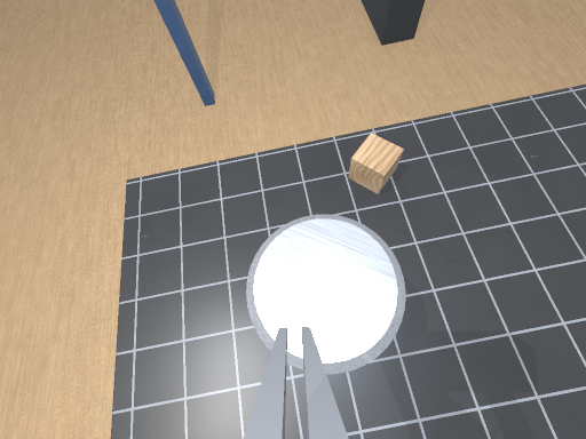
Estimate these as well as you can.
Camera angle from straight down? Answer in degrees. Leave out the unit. 24
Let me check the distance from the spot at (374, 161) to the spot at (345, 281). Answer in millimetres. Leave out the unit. 153
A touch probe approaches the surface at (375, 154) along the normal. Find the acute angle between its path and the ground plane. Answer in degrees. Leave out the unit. 90
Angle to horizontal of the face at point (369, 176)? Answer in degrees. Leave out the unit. 90
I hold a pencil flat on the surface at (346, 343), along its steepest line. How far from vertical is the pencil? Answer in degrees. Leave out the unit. 90
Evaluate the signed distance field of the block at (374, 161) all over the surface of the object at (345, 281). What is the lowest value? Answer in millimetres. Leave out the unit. 84
